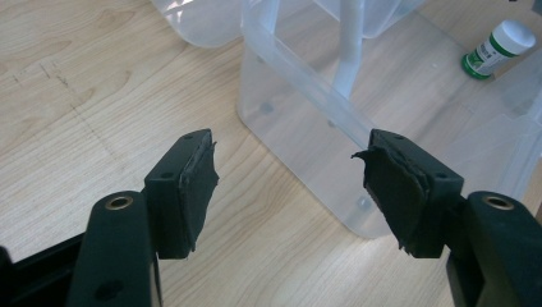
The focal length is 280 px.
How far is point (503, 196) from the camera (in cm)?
7.2
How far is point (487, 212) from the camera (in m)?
0.066
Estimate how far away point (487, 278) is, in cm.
5.7
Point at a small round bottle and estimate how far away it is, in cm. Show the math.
Pixel: (497, 50)
Endpoints: (488, 37), (505, 61)
Span in the image = sqrt((505 - 488)^2 + (61 - 37)^2) = 29 px
Physical span ≈ 3.3 cm
Distance from the camera = focal length * physical span / span in the image = 280 * 3.3 / 29 = 31.9 cm
